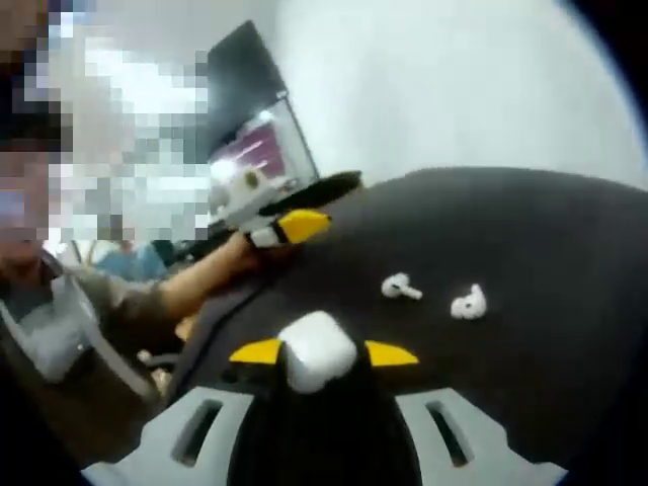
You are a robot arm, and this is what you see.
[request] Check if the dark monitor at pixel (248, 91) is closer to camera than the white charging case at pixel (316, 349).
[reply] no
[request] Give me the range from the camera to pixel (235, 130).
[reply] 0.656 metres
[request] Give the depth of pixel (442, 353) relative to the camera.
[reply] 0.090 metres
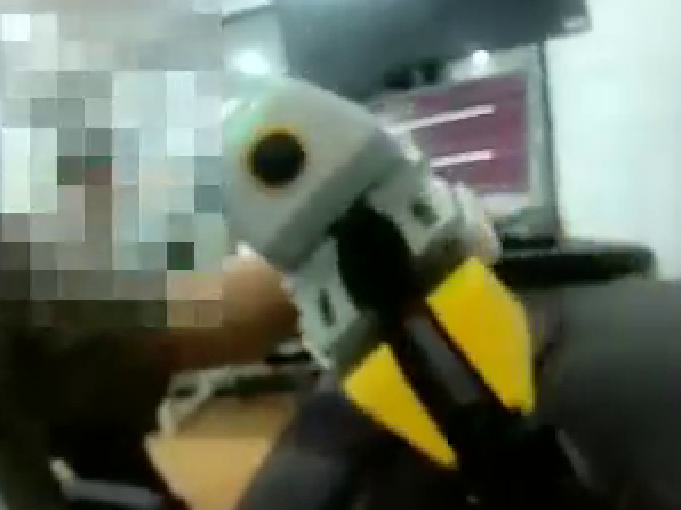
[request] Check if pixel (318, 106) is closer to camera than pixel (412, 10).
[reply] yes
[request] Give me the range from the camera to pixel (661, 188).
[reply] 1.082 metres
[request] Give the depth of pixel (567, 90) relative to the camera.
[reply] 1.861 metres
